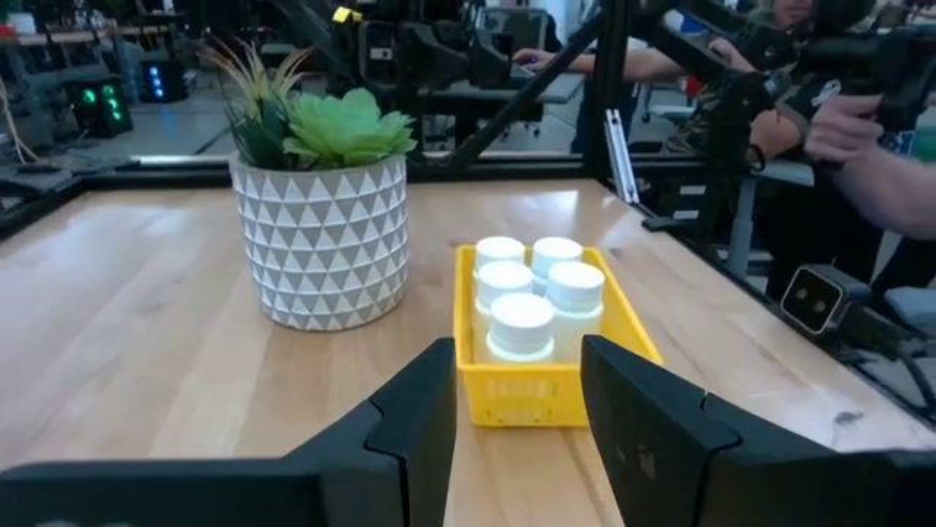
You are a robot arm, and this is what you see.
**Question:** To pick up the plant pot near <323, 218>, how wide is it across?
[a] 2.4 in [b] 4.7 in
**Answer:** [b] 4.7 in

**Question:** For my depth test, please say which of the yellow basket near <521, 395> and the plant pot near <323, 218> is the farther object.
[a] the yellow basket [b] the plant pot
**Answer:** [b] the plant pot

